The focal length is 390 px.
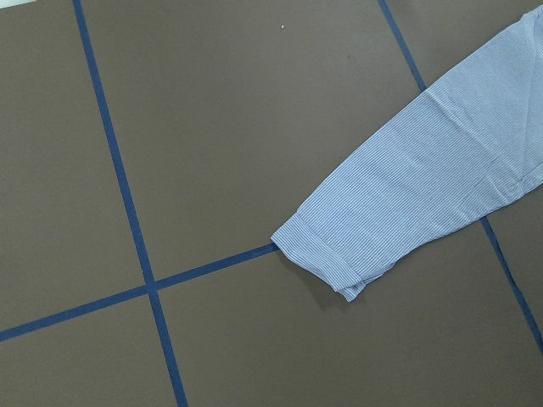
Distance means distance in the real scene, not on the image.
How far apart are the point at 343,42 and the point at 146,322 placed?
1.404 feet

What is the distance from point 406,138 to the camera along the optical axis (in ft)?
1.64

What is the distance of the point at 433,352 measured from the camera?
0.44 m

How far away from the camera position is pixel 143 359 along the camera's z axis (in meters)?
0.41

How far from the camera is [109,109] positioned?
0.48 m

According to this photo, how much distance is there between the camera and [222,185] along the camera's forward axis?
0.47m

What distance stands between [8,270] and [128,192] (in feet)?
0.48

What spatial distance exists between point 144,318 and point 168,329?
2.8cm

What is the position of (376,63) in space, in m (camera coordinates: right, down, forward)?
(0.139, -0.191, 0.527)

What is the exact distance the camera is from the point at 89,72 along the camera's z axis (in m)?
0.49

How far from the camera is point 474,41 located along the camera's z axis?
0.55 metres

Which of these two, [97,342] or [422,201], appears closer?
[97,342]

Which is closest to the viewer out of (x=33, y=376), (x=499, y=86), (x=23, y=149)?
(x=33, y=376)

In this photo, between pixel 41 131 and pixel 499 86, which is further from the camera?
pixel 499 86

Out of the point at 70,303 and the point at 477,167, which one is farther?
the point at 477,167

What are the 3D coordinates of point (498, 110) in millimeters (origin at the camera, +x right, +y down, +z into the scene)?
(301, -126, 522)

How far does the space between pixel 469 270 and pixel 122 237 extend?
15.90 inches

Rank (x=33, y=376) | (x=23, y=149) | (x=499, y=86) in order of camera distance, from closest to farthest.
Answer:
(x=33, y=376), (x=23, y=149), (x=499, y=86)

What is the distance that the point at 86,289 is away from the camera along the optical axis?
42.4 cm

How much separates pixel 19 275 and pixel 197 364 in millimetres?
213

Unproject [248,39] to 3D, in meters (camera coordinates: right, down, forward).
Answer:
(-0.031, -0.219, 0.519)

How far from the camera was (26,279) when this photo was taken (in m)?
0.42

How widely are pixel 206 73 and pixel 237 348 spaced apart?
0.33 metres
